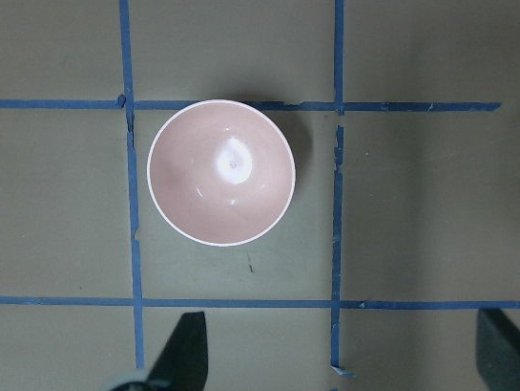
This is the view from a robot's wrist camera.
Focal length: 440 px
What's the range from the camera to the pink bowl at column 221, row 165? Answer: 50.8 cm.
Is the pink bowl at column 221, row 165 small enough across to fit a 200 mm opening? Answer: Yes.
